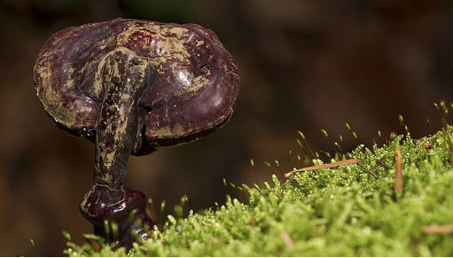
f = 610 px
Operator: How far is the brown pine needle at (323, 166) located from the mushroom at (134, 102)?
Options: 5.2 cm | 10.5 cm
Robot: 5.2 cm
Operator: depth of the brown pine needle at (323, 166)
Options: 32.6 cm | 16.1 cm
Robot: 16.1 cm
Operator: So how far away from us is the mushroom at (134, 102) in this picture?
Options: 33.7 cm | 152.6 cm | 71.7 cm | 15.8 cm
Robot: 15.8 cm
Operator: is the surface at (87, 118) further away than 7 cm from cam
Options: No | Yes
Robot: Yes
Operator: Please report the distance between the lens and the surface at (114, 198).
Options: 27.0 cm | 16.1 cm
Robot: 16.1 cm
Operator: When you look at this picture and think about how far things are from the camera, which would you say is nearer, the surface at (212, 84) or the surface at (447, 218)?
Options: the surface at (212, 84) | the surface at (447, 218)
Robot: the surface at (447, 218)
